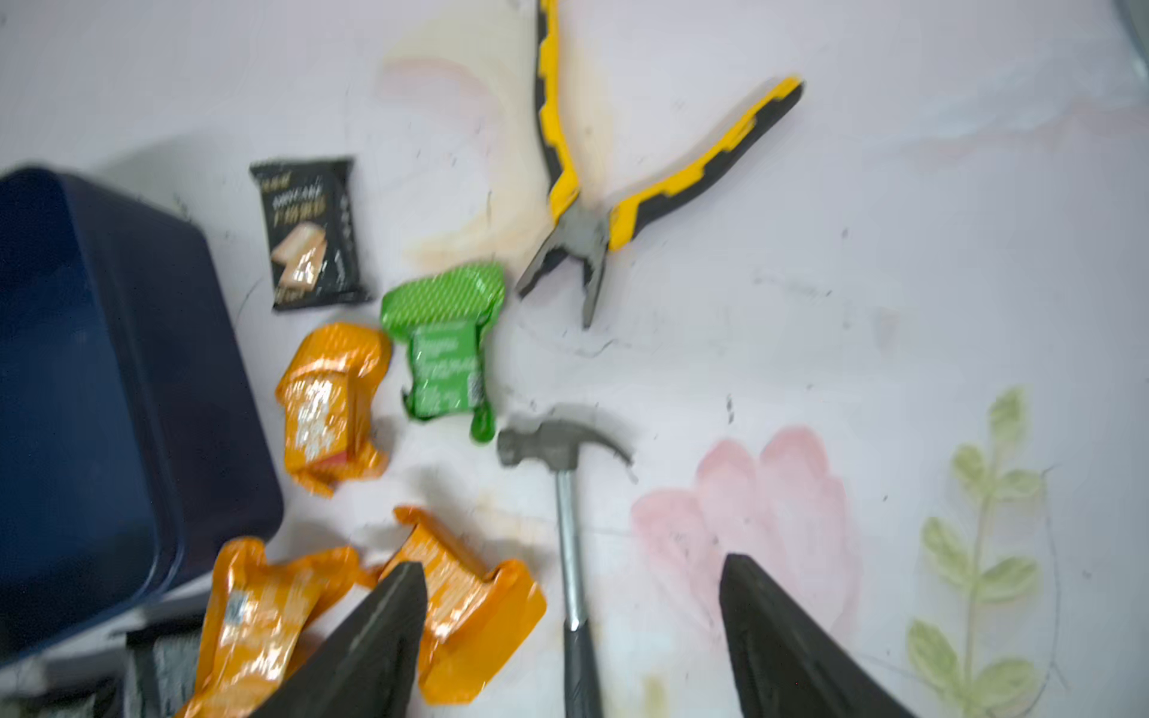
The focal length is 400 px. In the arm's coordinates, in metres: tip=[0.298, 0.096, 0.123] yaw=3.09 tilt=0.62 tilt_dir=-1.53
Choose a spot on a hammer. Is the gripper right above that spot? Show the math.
Hammer: pixel (552, 444)
Spot straight below the gripper: (583, 497)
Offset right in the image ≈ -0.015 m
Offset up in the image ≈ 0.025 m
Image right, in the arm's axes = (cos(yaw), sin(yaw)) = (cos(3.09), sin(3.09)) = (-0.999, 0.052)
Image up, in the arm's axes = (-sin(yaw), cos(yaw)) = (-0.052, -0.999)
Move = offset right × image right + offset up × image up = -0.015 × (-0.999, 0.052) + 0.025 × (-0.052, -0.999) = (0.014, -0.026) m
Target = tip + move = (0.298, 0.096) + (0.014, -0.026) = (0.312, 0.070) m
Distance to move = √(0.014² + (-0.026)²) = 0.030 m
Lined up (within 0.02 m)? 0.030 ≥ 0.02, so no
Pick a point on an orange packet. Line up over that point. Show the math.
Orange packet: pixel (325, 392)
Spot straight below the gripper: (583, 497)
Offset right in the image ≈ -0.129 m
Offset up in the image ≈ 0.046 m
Image right, in the arm's axes = (cos(yaw), sin(yaw)) = (cos(3.09), sin(3.09)) = (-0.999, 0.052)
Image up, in the arm's axes = (-sin(yaw), cos(yaw)) = (-0.052, -0.999)
Move = offset right × image right + offset up × image up = -0.129 × (-0.999, 0.052) + 0.046 × (-0.052, -0.999) = (0.126, -0.053) m
Target = tip + move = (0.298, 0.096) + (0.126, -0.053) = (0.424, 0.043) m
Distance to move = √(0.126² + (-0.053)²) = 0.137 m
Lined up to begin with (within 0.02 m)? 0.137 ≥ 0.02, so no
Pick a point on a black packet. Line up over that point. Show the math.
Black packet: pixel (301, 185)
Spot straight below the gripper: (583, 497)
Offset right in the image ≈ -0.153 m
Offset up in the image ≈ 0.150 m
Image right, in the arm's axes = (cos(yaw), sin(yaw)) = (cos(3.09), sin(3.09)) = (-0.999, 0.052)
Image up, in the arm's axes = (-sin(yaw), cos(yaw)) = (-0.052, -0.999)
Move = offset right × image right + offset up × image up = -0.153 × (-0.999, 0.052) + 0.150 × (-0.052, -0.999) = (0.145, -0.158) m
Target = tip + move = (0.298, 0.096) + (0.145, -0.158) = (0.443, -0.062) m
Distance to move = √(0.145² + (-0.158)²) = 0.214 m
Lined up to begin with (within 0.02 m)? 0.214 ≥ 0.02, so no
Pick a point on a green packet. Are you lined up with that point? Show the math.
Green packet: pixel (437, 312)
Spot straight below the gripper: (583, 497)
Offset right in the image ≈ -0.079 m
Offset up in the image ≈ 0.087 m
Image right, in the arm's axes = (cos(yaw), sin(yaw)) = (cos(3.09), sin(3.09)) = (-0.999, 0.052)
Image up, in the arm's axes = (-sin(yaw), cos(yaw)) = (-0.052, -0.999)
Move = offset right × image right + offset up × image up = -0.079 × (-0.999, 0.052) + 0.087 × (-0.052, -0.999) = (0.074, -0.091) m
Target = tip + move = (0.298, 0.096) + (0.074, -0.091) = (0.372, 0.005) m
Distance to move = √(0.074² + (-0.091)²) = 0.117 m
Lined up (within 0.02 m)? 0.117 ≥ 0.02, so no
